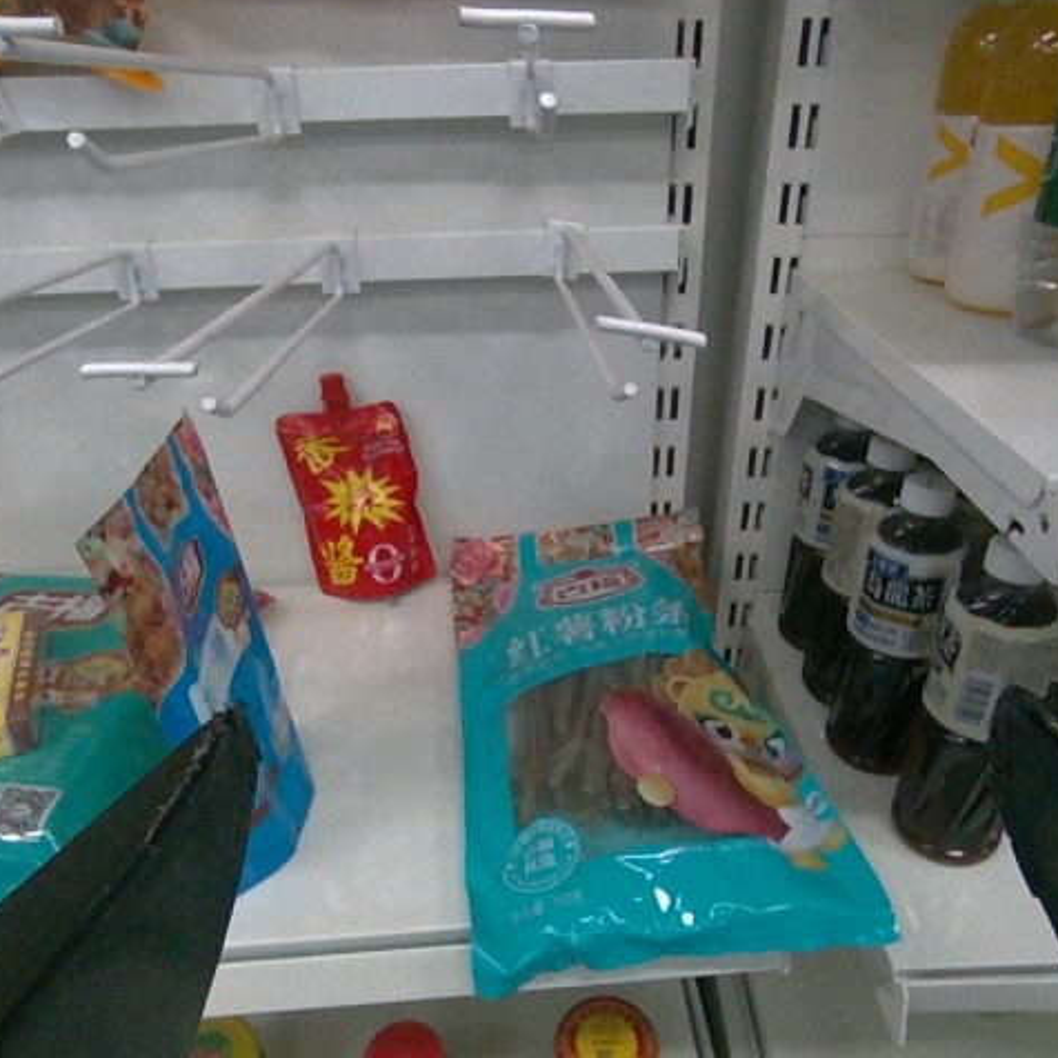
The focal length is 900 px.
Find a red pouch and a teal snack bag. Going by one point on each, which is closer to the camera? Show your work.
Red pouch: at (352, 467), depth ~ 67.4 cm
Teal snack bag: at (647, 819), depth ~ 45.6 cm
Compare the depths: 45.6 < 67.4
Answer: teal snack bag
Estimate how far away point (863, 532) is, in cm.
58.7
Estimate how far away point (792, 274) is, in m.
0.64
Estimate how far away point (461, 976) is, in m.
0.44
